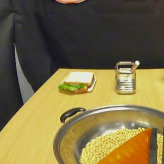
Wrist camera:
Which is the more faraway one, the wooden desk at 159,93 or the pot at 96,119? The more distant is the wooden desk.
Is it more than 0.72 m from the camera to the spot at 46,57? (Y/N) Y.
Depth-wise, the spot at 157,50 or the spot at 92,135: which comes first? The spot at 92,135 is closest.
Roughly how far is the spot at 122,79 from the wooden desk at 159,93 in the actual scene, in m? Looks like 0.148 m.
